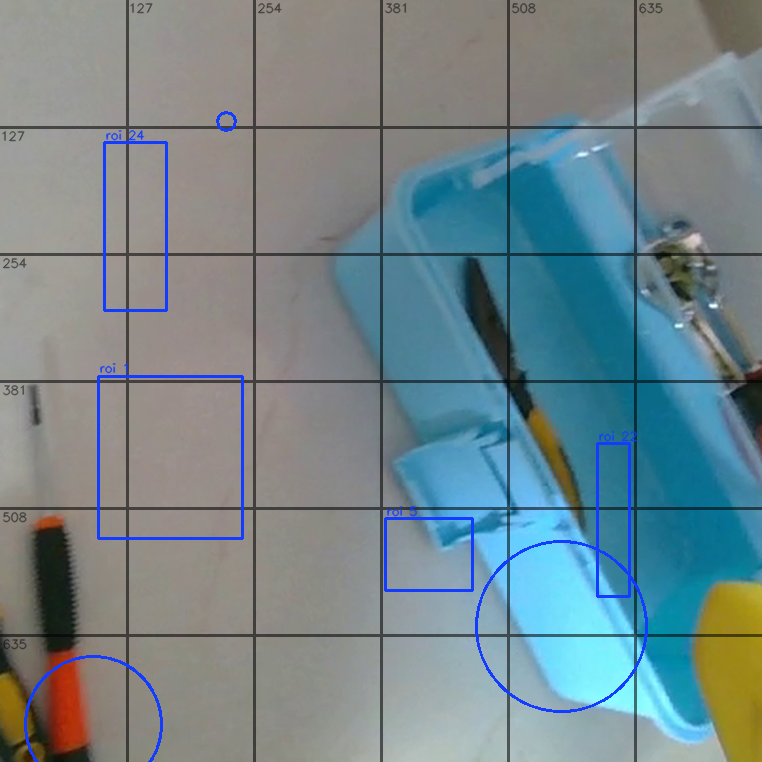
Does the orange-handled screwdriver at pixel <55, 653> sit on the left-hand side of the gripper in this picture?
yep
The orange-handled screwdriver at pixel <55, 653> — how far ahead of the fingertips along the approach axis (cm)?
11.6 cm
